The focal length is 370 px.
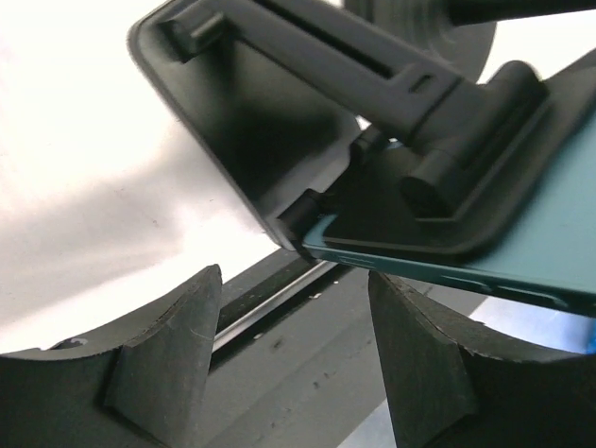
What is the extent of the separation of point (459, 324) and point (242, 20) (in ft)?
0.335

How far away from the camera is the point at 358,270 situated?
0.223 metres

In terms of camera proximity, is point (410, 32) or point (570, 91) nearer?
point (570, 91)

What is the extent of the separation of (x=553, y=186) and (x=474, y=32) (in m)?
0.154

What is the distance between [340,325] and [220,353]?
0.255 ft

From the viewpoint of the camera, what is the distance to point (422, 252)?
91 mm

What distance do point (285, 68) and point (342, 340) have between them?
173mm

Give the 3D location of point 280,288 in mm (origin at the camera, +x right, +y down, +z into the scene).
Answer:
(-9, 34, 194)

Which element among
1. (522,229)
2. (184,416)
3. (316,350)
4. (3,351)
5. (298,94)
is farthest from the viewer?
(316,350)

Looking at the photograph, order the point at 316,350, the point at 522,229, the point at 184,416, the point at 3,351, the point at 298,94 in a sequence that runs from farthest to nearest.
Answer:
the point at 316,350 → the point at 298,94 → the point at 3,351 → the point at 184,416 → the point at 522,229

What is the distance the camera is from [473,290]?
0.086 m

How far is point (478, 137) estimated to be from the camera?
8.9 centimetres

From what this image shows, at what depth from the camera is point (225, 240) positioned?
16.6 centimetres

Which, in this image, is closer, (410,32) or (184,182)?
(184,182)

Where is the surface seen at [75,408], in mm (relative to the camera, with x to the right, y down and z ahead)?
(-34, 28, 56)

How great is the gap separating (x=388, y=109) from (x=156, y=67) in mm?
80

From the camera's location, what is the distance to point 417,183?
0.285 feet

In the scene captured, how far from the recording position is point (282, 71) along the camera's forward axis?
0.151 metres

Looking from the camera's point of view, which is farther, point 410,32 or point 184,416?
point 410,32

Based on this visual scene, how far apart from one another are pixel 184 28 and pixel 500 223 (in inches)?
3.94

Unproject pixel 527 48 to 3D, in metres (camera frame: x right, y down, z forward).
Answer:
(0.171, -0.130, 0.274)

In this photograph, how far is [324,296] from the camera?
0.213 metres

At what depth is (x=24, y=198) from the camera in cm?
11.7
